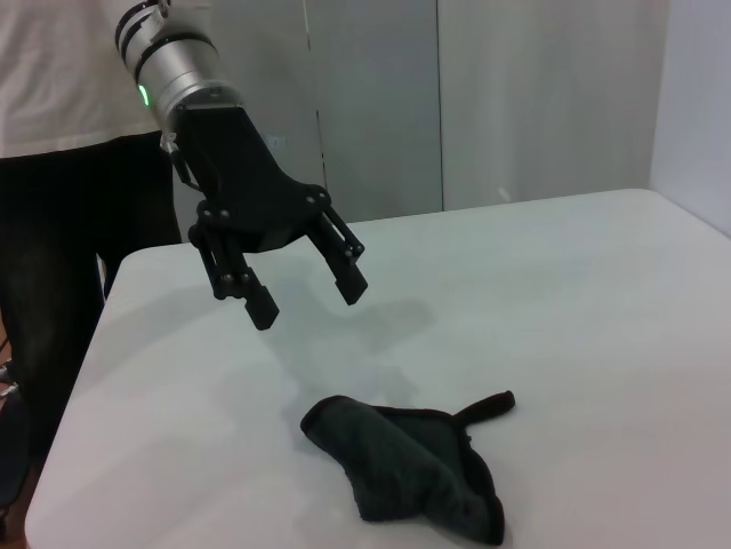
1. What is the distance between the person at pixel (57, 172) and the surface at (39, 229), measured point to point? Measure in centimetres.
About 10.7 cm.
2. Tell me the distance between the camera and the surface at (388, 355). Measure in centimetres.
It's about 52.8 cm away.
3. How far away from the viewer does the person at pixel (57, 172) sit? Measure in centimetres.
Looks like 121.4 cm.
4. In three-dimensional space, how far apart are the surface at (612, 400) and the surface at (57, 209)? Measure in centimetres.
Estimated: 107.8 cm.
5. How far does the surface at (388, 355) sit from the surface at (548, 402)? Measure in centimetres.
~12.4 cm
6. Could you estimate how much farther the surface at (57, 209) is from the camera than the surface at (612, 400)? Measure in centimetres.
Something like 77.4 cm.
7. Estimate the camera's range to the surface at (548, 402). Measure in centimetres.
Around 46.9 cm.
